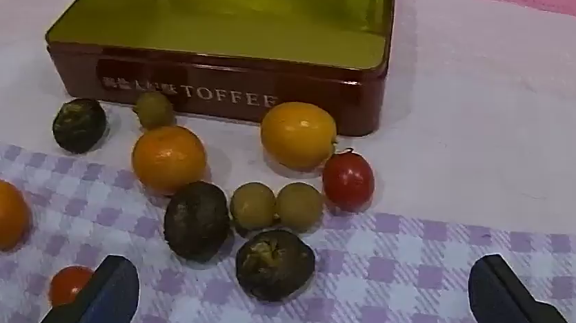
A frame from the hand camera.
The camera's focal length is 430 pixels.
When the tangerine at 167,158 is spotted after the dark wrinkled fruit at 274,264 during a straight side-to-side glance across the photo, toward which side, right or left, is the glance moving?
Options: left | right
left
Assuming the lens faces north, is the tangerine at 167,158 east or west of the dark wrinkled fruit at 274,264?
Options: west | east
west
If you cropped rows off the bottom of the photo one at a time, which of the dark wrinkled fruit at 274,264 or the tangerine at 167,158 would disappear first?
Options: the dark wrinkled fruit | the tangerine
the dark wrinkled fruit
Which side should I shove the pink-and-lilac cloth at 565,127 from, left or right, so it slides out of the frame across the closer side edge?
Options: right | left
left
